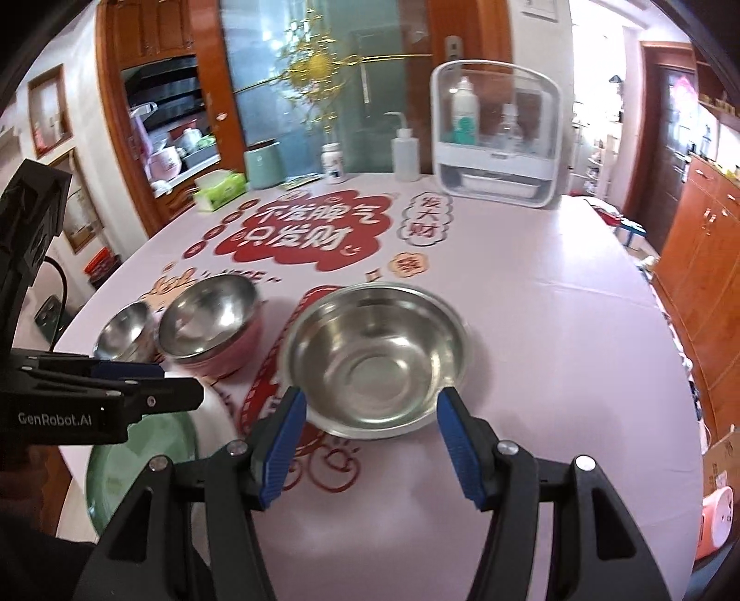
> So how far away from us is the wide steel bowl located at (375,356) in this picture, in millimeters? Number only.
269
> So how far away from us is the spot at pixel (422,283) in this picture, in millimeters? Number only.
340
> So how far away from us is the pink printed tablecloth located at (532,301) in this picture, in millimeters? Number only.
302
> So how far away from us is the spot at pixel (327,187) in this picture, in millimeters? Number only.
634
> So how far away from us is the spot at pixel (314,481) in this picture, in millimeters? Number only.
190
